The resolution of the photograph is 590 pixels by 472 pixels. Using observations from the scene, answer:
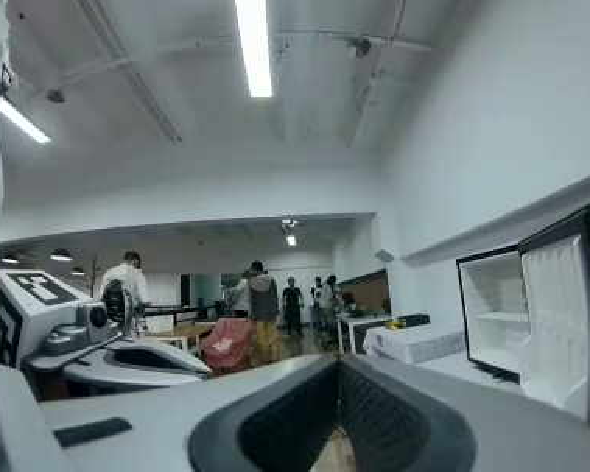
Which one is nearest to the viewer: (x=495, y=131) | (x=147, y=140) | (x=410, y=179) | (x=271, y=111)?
(x=495, y=131)

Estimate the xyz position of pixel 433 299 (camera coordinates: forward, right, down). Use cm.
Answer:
(190.7, 129.1, 61.1)

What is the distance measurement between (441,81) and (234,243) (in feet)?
15.662

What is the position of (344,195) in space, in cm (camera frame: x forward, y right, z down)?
(276.4, 59.7, -49.7)

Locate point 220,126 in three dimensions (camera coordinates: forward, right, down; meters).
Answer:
(2.845, -0.983, -1.381)

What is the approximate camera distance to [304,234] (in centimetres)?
530.5

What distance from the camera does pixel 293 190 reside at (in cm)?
279.1

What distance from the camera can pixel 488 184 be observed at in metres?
1.107

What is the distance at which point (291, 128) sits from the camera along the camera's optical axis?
276.2cm

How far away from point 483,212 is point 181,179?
10.426 ft

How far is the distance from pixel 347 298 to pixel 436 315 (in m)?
2.413

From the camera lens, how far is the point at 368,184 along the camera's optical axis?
279.6cm

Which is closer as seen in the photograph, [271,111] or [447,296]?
[447,296]

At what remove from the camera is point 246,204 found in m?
2.770

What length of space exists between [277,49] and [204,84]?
0.932 metres

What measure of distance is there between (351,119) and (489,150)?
1.852m

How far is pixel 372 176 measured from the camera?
111.02 inches

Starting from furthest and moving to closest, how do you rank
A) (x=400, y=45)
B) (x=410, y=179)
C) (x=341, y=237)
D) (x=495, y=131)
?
(x=341, y=237) > (x=410, y=179) > (x=400, y=45) > (x=495, y=131)

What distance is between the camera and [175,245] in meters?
5.227

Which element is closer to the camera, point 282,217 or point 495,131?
point 495,131

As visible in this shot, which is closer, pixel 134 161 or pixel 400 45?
pixel 400 45

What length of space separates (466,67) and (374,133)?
157.0cm

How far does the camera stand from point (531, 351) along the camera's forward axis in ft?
1.234
